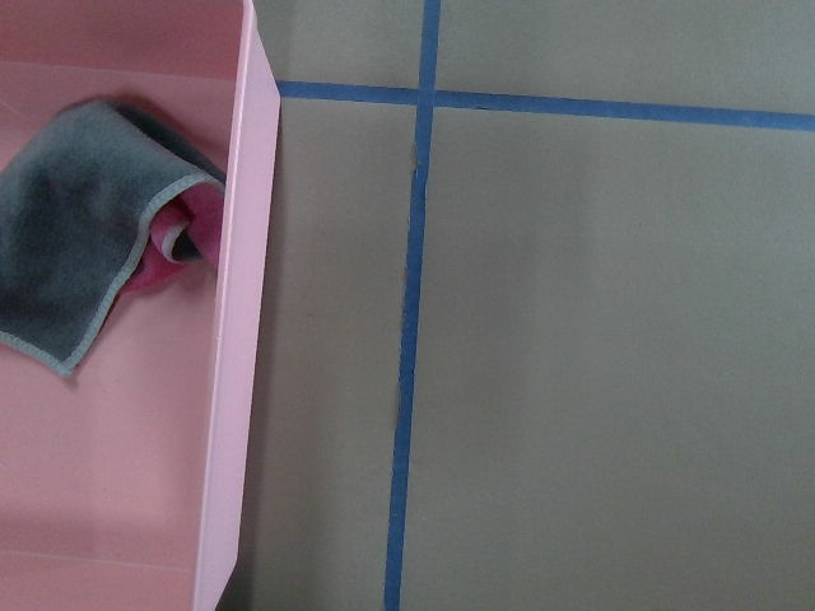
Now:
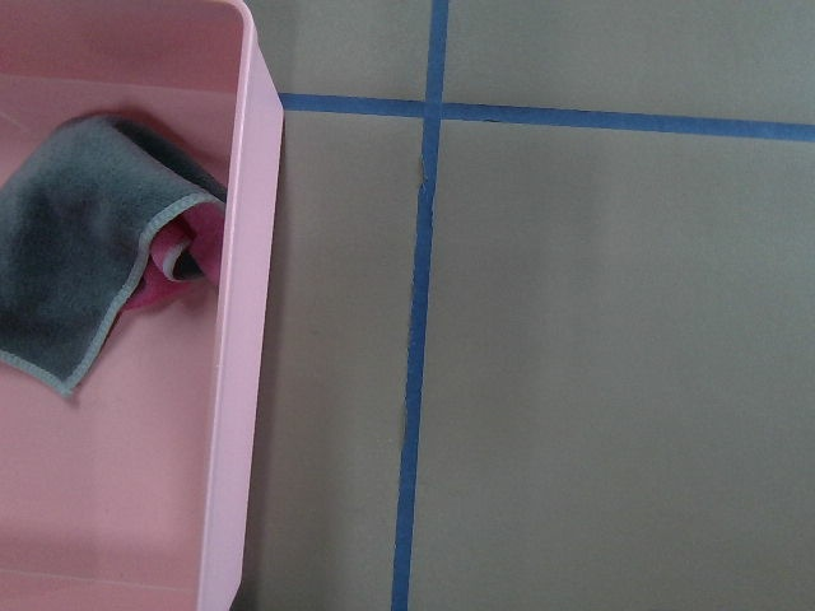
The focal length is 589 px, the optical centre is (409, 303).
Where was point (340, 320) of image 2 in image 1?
[335, 302]
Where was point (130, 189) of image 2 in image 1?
[131, 169]
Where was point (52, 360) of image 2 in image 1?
[52, 341]
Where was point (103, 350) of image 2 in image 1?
[102, 332]
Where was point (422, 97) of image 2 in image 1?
[415, 85]
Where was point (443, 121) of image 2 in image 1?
[436, 108]
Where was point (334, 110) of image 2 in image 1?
[329, 97]
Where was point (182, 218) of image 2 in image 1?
[181, 198]
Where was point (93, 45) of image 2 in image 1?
[95, 30]
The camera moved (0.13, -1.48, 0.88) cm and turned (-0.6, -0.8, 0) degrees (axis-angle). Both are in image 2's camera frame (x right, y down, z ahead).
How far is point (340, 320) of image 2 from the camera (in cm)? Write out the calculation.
In image 1: (335, 302)
Lens distortion: small
Corrected for the turn = (335, 302) rotated by (0.6, 0.8, 0) degrees = (343, 296)
Parallax in y = 296 - 320 = -24 px
Pixels from centre = 296 - 303 = -7 px
Depth = (focal length × move down - pixels from centre × move ahead) / parallax = (589 × (-1.48) - (-7) × 0.88) / (-24) = (-871.72 - (-6.16)) / (-24) = -865.56 / (-24) = 36.1 cm
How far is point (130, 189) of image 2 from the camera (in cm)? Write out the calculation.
In image 1: (131, 169)
Lens distortion: small
Corrected for the turn = (131, 169) rotated by (0.6, 0.8, 0) degrees = (140, 163)
Parallax in y = 163 - 189 = -26 px
Pixels from centre = 163 - 303 = -140 px
Depth = (focal length × move down - pixels from centre × move ahead) / parallax = (589 × (-1.48) - (-140) × 0.88) / (-26) = (-871.72 - (-123.2)) / (-26) = -748.52 / (-26) = 28.8 cm
